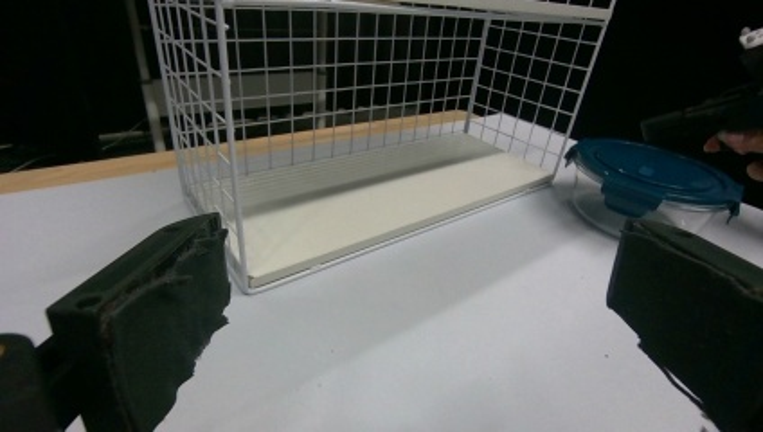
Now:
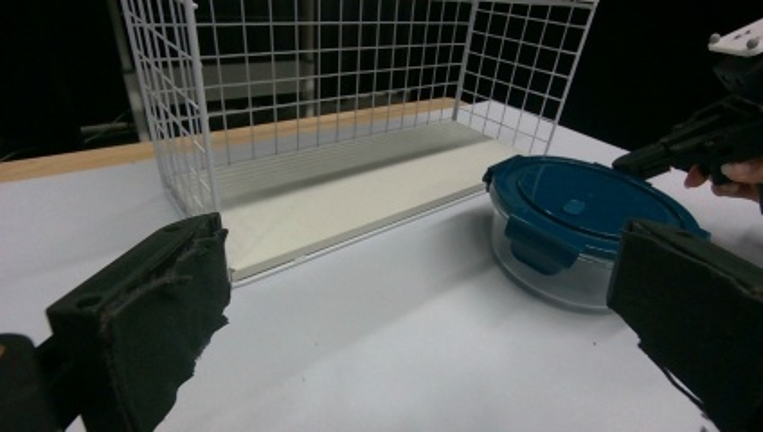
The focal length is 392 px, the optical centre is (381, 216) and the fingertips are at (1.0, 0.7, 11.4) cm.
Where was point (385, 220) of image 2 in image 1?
[400, 230]
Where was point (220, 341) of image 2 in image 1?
[234, 346]
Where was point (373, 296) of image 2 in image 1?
[388, 304]
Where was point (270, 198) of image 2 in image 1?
[287, 208]
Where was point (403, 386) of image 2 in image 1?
[417, 391]
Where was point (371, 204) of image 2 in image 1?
[386, 214]
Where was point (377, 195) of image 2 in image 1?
[391, 205]
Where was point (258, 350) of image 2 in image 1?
[273, 356]
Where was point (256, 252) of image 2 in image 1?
[274, 260]
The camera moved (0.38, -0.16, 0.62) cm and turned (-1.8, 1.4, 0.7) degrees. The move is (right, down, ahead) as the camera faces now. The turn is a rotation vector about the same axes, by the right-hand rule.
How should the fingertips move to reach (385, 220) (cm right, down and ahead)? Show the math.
Match in image 1: (400, 230)
Lens distortion: small
Corrected for the turn = (400, 230) rotated by (1.8, -1.4, -0.7) degrees = (390, 217)
Disparity in x = 390 - 385 = 5 px, too small to triangulate
Estimated depth ≈ 34.8 cm
Right of the camera = (x - centre x) · depth / focal length = (385 - 381) · 34.8 / 392 = 0.4 cm
Down from the camera = (y - centre y) · depth / focal length = (220 - 216) · 34.8 / 392 = 0.4 cm
From the fingertips = (right, down, depth) - fingertips = (0.4, 0.4, 34.8) - (1.0, 0.7, 11.4) = (-0.6, -0.3, 23.4) cm
If I closed now, would that point be between the fingertips? no
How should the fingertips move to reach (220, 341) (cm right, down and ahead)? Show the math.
Match in image 1: (234, 346)
Lens distortion: small
Corrected for the turn = (234, 346) rotated by (1.8, -1.4, -0.7) degrees = (226, 335)
Disparity in x = 226 - 220 = 6 px, too small to triangulate
Estimated depth ≈ 23.6 cm
Right of the camera = (x - centre x) · depth / focal length = (220 - 381) · 23.6 / 392 = -9.7 cm
Down from the camera = (y - centre y) · depth / focal length = (341 - 216) · 23.6 / 392 = 7.5 cm
From the fingertips = (right, down, depth) - fingertips = (-9.7, 7.5, 23.6) - (1.0, 0.7, 11.4) = (-10.7, 6.8, 12.2) cm
If I closed now, would that point be between the fingertips? no
